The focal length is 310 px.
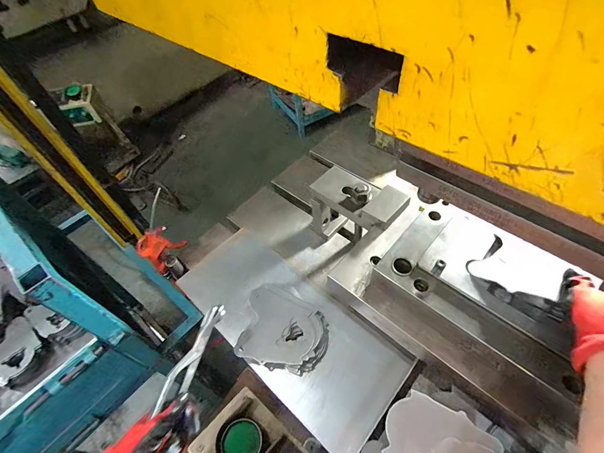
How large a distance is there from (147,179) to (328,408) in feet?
2.493

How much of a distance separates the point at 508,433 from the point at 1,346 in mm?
1091

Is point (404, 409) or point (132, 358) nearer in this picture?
point (404, 409)

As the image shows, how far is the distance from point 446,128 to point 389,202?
0.436 meters

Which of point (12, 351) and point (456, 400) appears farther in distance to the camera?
point (12, 351)

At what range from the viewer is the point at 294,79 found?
180mm

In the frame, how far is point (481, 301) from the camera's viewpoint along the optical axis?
0.407m

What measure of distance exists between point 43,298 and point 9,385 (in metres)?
0.489

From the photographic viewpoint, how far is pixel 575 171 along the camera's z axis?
112 millimetres

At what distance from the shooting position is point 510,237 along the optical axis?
0.457m

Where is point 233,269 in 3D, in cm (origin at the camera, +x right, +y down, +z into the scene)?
(-15.4, 9.7, 70.7)

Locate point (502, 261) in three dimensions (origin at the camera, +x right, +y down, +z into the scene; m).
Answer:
(0.279, 0.049, 0.436)

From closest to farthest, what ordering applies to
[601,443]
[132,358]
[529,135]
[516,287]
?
[529,135]
[601,443]
[516,287]
[132,358]

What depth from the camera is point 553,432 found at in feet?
1.176

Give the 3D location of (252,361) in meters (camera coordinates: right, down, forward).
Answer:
(-0.087, 0.236, 0.547)

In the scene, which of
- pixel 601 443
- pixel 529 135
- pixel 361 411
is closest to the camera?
pixel 529 135

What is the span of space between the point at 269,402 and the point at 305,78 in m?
1.350

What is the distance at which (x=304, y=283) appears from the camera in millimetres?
662

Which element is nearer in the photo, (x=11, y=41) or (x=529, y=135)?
(x=529, y=135)

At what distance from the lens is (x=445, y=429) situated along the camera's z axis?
1.392 feet

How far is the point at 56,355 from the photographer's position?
31.41 inches

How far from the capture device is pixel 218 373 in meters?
1.198

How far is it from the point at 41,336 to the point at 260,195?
2.136ft
